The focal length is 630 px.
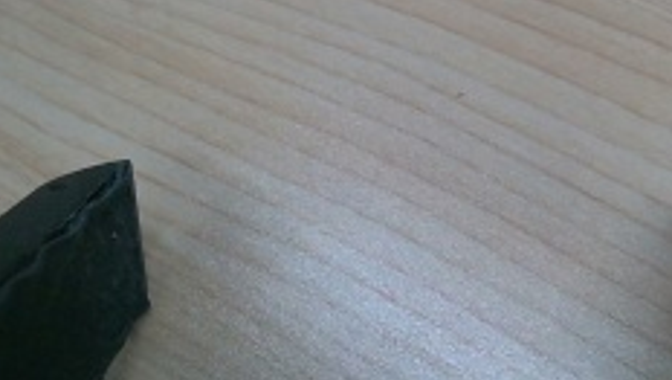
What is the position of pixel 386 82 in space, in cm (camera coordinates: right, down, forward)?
(1.0, -2.2, 12.5)

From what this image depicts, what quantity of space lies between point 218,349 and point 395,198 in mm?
40

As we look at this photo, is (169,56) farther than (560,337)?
Yes

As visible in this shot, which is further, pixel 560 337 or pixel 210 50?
pixel 210 50

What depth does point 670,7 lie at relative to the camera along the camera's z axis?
128mm

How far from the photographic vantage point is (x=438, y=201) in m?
0.12

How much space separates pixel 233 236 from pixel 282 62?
0.04 m

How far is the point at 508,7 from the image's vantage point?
0.13m

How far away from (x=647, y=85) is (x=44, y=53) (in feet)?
0.40

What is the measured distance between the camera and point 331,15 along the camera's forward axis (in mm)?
132

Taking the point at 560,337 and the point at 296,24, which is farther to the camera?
the point at 296,24

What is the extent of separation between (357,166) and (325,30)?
0.03 metres

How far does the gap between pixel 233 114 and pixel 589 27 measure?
0.08 m

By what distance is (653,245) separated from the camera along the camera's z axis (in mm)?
110

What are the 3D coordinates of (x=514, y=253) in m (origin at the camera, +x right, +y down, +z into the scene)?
(0.032, 0.011, 0.111)

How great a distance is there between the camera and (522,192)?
4.53 inches

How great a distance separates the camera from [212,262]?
0.373 ft

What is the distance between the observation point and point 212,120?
12.4 cm

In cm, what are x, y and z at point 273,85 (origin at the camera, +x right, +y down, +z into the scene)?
(-1.2, -2.1, 12.6)

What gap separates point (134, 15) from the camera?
134 mm

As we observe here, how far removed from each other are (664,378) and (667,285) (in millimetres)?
16
